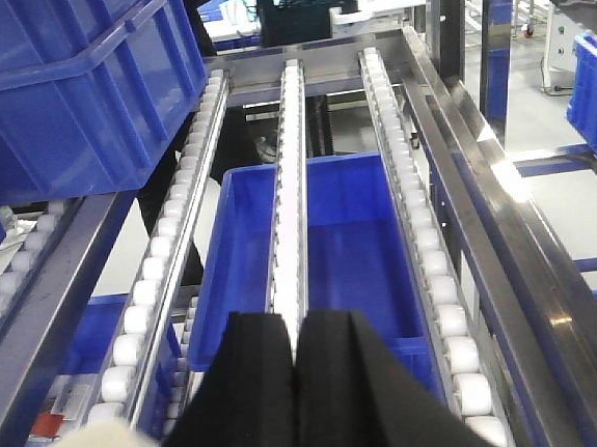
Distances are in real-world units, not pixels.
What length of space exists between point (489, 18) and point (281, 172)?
0.455 meters

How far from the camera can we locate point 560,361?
1.329 ft

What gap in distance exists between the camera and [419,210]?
0.561 metres

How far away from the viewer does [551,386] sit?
402 millimetres

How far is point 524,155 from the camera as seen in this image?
1059 mm

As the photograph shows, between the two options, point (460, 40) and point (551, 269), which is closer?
point (551, 269)

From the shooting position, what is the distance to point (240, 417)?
81 mm

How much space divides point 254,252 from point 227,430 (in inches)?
37.62

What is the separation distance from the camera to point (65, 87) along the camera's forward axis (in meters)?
0.551

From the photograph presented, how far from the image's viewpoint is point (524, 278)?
1.538 feet

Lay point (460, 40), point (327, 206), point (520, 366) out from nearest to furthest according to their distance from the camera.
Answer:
1. point (520, 366)
2. point (460, 40)
3. point (327, 206)

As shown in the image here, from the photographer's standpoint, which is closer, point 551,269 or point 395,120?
point 551,269

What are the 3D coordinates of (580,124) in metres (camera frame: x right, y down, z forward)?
(0.569, -0.200, 1.050)

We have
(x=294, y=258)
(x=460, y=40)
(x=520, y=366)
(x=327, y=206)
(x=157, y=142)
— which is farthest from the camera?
(x=327, y=206)

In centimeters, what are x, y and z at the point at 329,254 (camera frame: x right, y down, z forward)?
(6.1, 6.1, 101.0)

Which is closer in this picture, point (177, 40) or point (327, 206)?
point (177, 40)

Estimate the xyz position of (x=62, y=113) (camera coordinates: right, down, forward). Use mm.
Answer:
(-260, -122, 570)

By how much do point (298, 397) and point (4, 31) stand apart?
0.577m

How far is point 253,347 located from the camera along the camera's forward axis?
9.9 centimetres

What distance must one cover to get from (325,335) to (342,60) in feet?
3.077

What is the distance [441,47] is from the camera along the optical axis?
0.846 meters

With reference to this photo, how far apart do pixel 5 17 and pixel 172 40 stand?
0.911ft

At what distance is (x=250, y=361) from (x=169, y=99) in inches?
27.43
